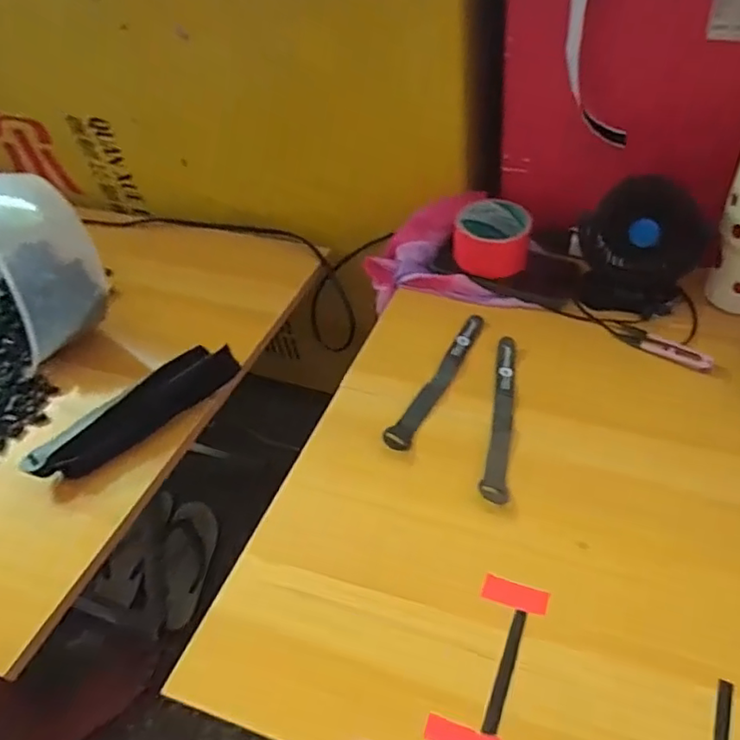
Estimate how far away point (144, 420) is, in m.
0.590
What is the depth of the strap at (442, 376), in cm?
58.2
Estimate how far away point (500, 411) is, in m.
0.553
